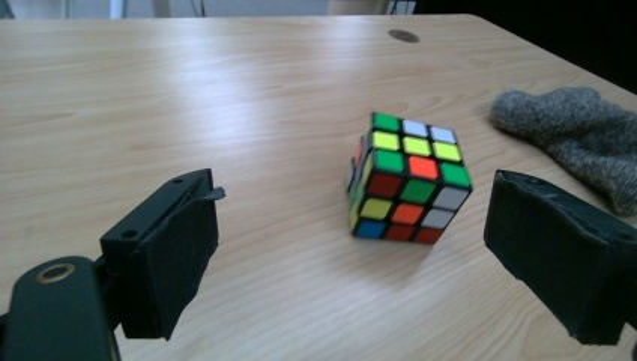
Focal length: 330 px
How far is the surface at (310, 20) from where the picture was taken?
About 47.1 cm.
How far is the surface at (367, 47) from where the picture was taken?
About 43.3 cm.
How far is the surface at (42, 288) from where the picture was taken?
About 5.6 cm.
